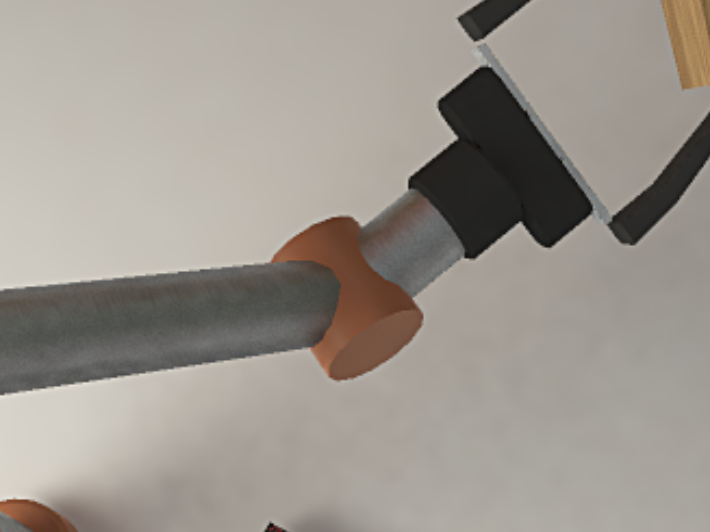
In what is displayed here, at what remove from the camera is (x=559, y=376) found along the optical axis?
37.80 inches

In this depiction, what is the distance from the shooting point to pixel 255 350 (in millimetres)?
758

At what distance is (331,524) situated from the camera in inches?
37.19

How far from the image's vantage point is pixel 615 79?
103.9 cm

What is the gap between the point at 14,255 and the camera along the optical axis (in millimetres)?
1054

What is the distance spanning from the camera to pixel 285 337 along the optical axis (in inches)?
30.13
